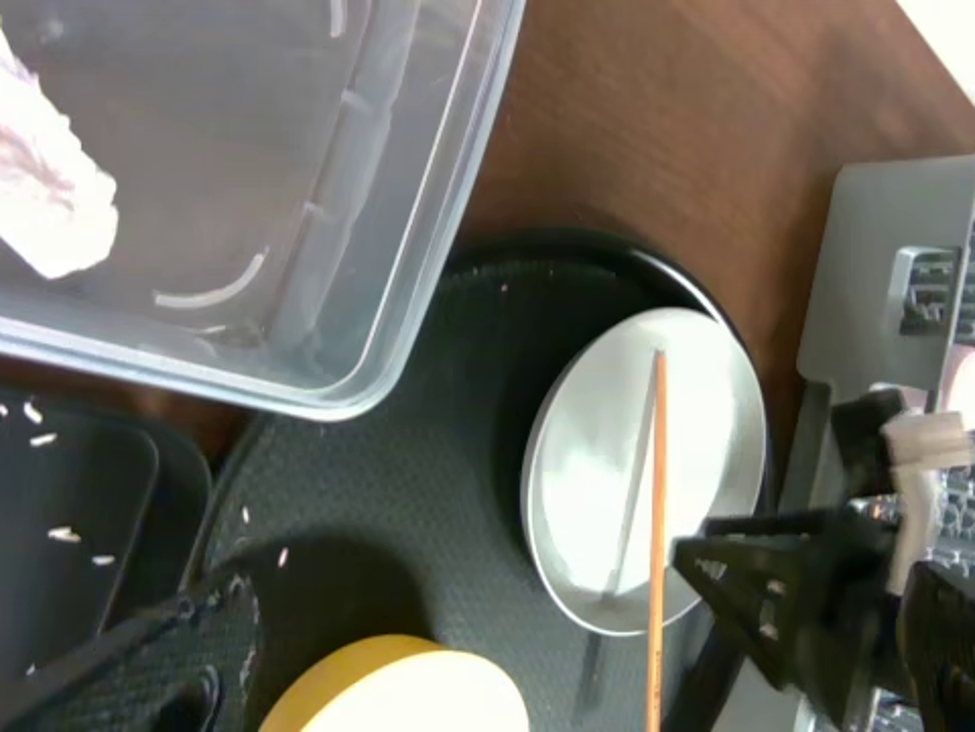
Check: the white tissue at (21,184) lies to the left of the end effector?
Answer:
Yep
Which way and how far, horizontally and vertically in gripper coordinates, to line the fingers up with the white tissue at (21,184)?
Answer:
14.1 cm left, 4.1 cm up.
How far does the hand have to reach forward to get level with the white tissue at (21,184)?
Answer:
9.6 cm.
